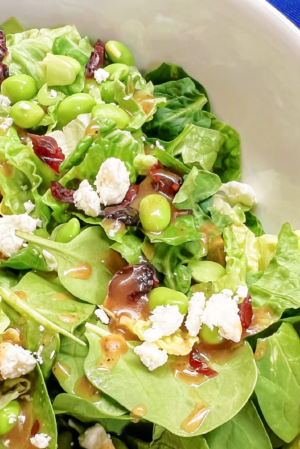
Query: In this picture, how far from the camera is the baby spinach leaf at column 173, row 389? Write numbers in words.
Result: twenty centimetres
Query: please estimate depth for the white cheese crumble at column 223, row 316
Write numbers in words.
Result: twenty centimetres
Query: What depth would a depth sensor at the camera report for the edamame bean at column 167, row 299? Write numbers in words.
Result: twenty centimetres
